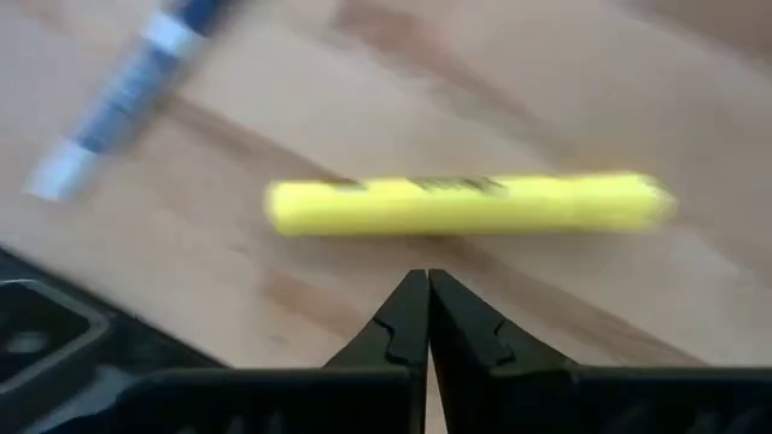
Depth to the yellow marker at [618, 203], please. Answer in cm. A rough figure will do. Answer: The range from the camera to the yellow marker at [618, 203] is 11 cm.
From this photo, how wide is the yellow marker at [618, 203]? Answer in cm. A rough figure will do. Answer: Width-wise, the yellow marker at [618, 203] comes in at 2 cm.
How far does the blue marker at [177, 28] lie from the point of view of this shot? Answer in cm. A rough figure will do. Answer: In this image, the depth of the blue marker at [177, 28] is roughly 14 cm.
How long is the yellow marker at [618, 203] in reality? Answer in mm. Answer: Judging from the image, the yellow marker at [618, 203] is about 134 mm long.
